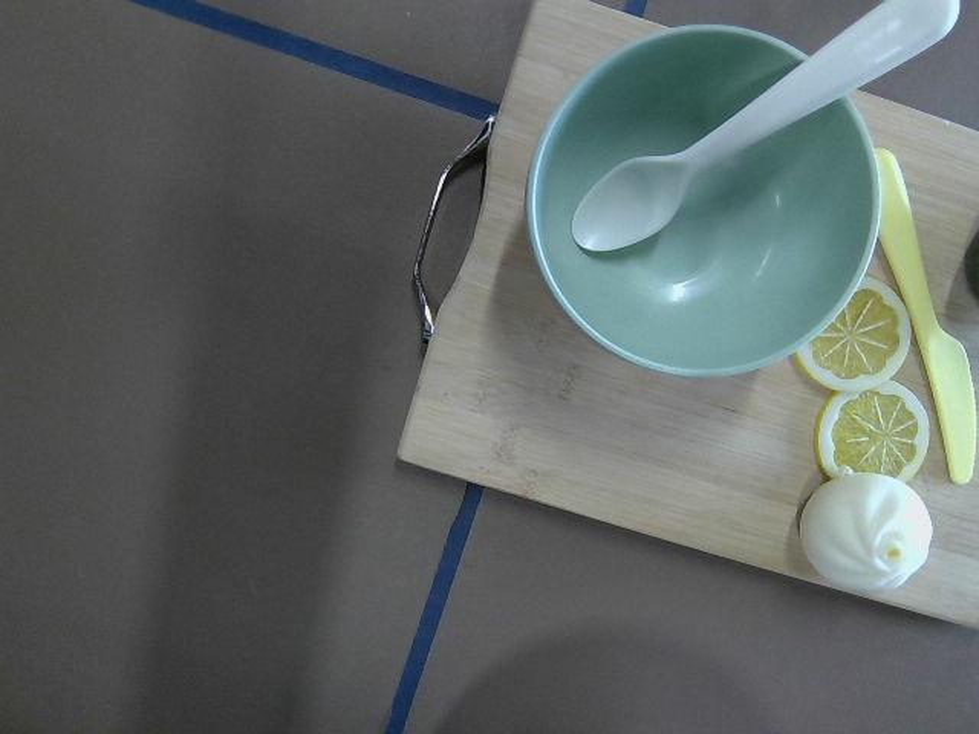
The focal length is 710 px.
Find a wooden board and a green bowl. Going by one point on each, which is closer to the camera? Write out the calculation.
Wooden board: at (525, 409), depth ≈ 35.2 cm
Green bowl: at (762, 253), depth ≈ 31.7 cm
Compare the depths: 31.7 < 35.2
Closer: green bowl
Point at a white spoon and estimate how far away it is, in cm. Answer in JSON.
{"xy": [634, 199], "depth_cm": 31.1}
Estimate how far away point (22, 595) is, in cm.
36.0
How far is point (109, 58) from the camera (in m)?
0.342
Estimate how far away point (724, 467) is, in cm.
35.8
